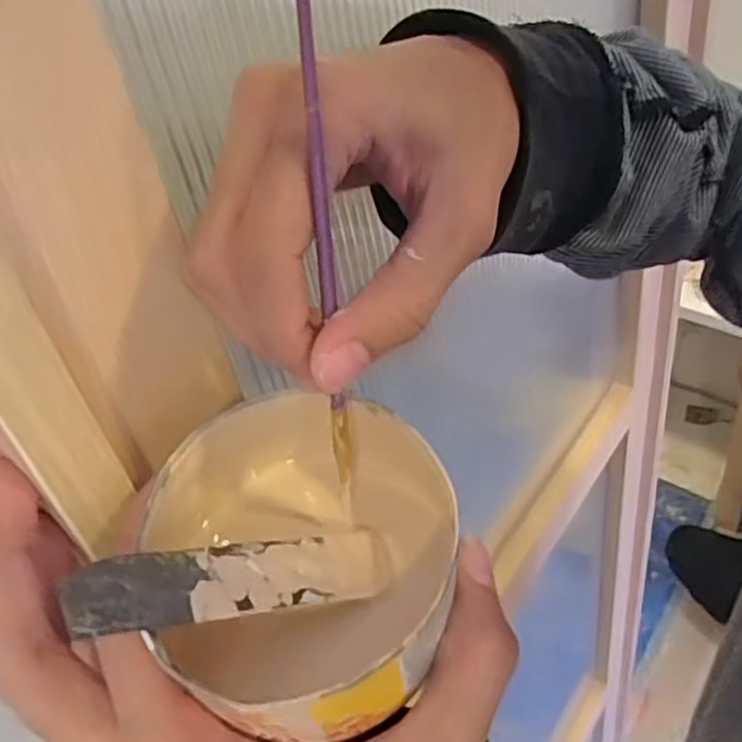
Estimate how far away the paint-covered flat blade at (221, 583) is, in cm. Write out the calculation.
Endpoints: (57, 601), (386, 562)
True span: about 8.7 cm
Span in pixels = sqrt((386 - 57)^2 + (601 - 562)^2) = 331 px
Focal length: about 710 px
Distance = focal length * true span / span in pixels = 710 * 8.7 / 331 = 18.7 cm
